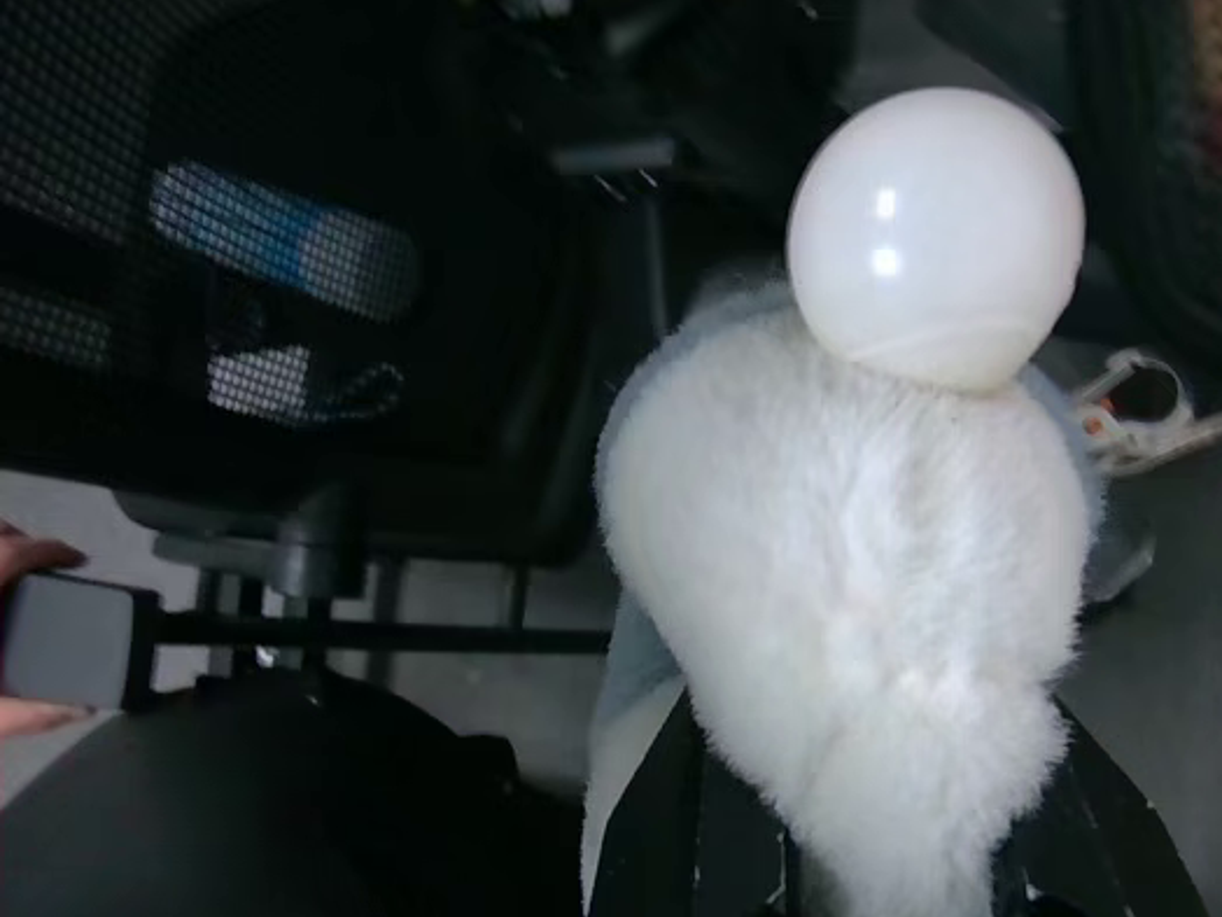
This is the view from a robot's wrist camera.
How is the white ball positioned relative to the camera? Give its x, y, z in cm, where the axes are x right, y up, z backward. Answer: [1.4, 2.2, -6.5]
Locate the white fluffy charm in 3D relative to the camera. Output x, y, z in cm, where the axes are x right, y up, z backward. Answer: [1.0, -0.2, -6.5]
